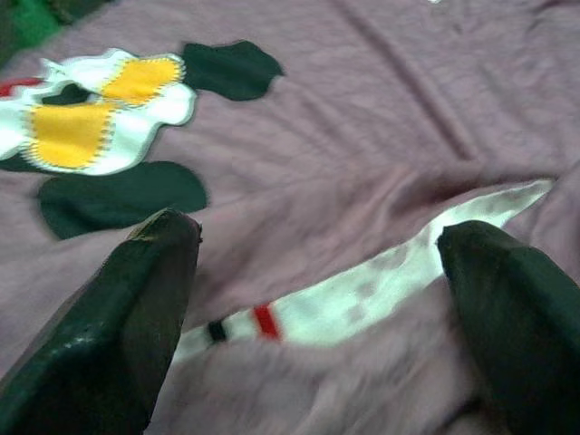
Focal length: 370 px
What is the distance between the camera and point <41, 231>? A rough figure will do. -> 189 mm.
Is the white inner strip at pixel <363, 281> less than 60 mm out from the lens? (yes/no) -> No.
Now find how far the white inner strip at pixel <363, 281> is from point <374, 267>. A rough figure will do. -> 7 mm.
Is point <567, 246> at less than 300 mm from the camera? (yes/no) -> Yes.
